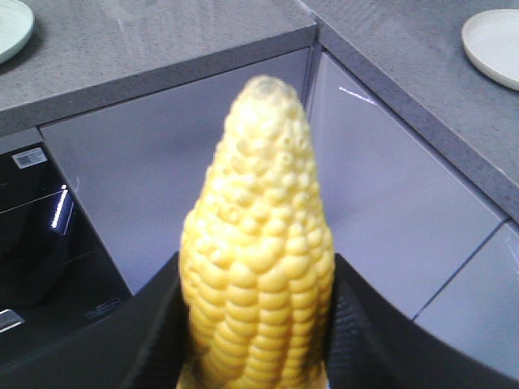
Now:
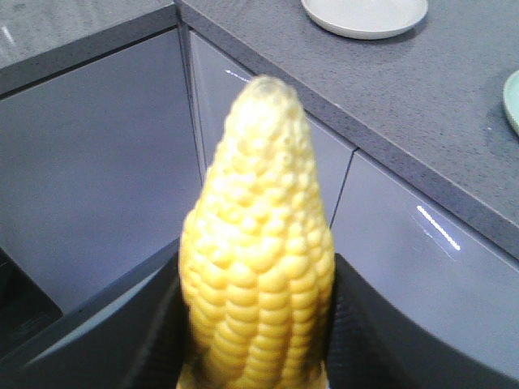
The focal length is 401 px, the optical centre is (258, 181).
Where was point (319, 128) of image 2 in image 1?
[464, 188]
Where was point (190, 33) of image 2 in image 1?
[323, 55]
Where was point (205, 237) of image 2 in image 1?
moved
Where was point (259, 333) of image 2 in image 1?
moved
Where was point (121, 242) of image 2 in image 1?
hidden
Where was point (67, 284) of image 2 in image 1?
[145, 276]
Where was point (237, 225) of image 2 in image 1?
moved
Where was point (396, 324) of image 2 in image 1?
on the gripper
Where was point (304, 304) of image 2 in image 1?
moved
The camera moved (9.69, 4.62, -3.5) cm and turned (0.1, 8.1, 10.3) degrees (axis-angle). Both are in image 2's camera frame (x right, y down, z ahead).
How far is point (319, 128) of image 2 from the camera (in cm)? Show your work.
Same point in image 1: (464, 188)
Lens distortion: small
Without the rotation = (464, 188) rotated by (-0.1, -8.1, -10.3) degrees = (395, 158)
Disparity in x = 395 - 319 = 76 px
Pixels from centre = 395 - 258 = 137 px
Depth = (focal length * move right - pixels from centre * move ahead) / disparity = (401 * 9.69 - 137 * (-3.5)) / 76 = (3885.69 - (-479.5)) / 76 = 4365.19 / 76 = 57.4 cm
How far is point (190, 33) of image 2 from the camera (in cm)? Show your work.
Same point in image 1: (323, 55)
Lens distortion: small
Without the rotation = (323, 55) rotated by (-0.1, -8.1, -10.3) degrees = (243, 52)
Disparity in x = 243 - 190 = 53 px
Pixels from centre = 243 - 258 = -15 px
Depth = (focal length * move right - pixels from centre * move ahead) / disparity = (401 * 9.69 - (-15) * (-3.5)) / 53 = (3885.69 - 52.5) / 53 = 3833.19 / 53 = 72.3 cm
